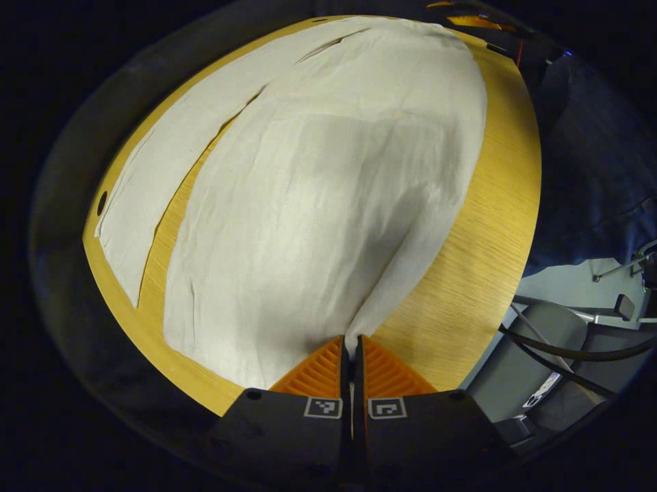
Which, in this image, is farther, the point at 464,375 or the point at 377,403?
the point at 464,375

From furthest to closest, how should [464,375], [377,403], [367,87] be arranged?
[367,87]
[464,375]
[377,403]

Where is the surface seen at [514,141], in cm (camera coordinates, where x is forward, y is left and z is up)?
(13.3, -17.9, 12.3)

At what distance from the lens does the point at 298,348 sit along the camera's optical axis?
14.1 cm

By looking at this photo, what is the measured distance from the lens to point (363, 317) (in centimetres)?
13.5

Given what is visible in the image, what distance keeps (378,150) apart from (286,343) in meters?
0.18

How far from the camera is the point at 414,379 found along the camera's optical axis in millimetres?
79

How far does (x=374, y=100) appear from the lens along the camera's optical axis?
163mm

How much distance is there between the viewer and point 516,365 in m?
0.28

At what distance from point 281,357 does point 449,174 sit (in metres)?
0.20

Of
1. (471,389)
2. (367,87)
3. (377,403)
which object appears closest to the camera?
(377,403)

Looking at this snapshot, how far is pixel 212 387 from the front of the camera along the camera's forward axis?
0.15 m

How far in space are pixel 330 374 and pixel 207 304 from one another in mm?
121

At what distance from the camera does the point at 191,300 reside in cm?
16.0

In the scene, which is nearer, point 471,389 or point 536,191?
point 536,191

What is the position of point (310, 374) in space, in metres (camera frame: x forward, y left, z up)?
(0.094, 0.012, -0.075)

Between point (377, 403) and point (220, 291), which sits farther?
point (220, 291)

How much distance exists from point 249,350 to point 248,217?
118mm

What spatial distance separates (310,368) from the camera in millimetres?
99

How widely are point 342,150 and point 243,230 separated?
105 mm

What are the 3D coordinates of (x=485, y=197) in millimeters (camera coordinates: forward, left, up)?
(135, -121, 45)

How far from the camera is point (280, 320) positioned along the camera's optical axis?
145 mm

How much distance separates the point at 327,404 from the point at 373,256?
10.4 cm
